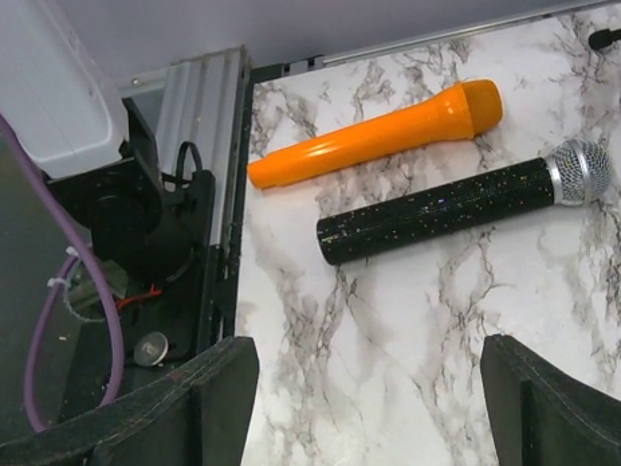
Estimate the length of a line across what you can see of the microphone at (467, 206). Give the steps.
Real size ≈ 22.9 cm
Opposite edges: (323, 252), (609, 162)
Size in pixels = √((609 − 323)² + (252 − 162)²) = 300 px
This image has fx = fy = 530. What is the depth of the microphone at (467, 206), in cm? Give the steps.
Distance = focal length × real size ÷ size in pixels = 530 × 22.9 ÷ 300 = 40.5 cm
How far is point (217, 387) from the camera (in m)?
0.12
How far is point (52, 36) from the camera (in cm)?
28.7
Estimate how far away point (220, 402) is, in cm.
11.7
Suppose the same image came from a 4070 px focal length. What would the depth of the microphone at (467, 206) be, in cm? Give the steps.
Distance = focal length × real size ÷ size in pixels = 4070 × 22.9 ÷ 300 = 310.7 cm
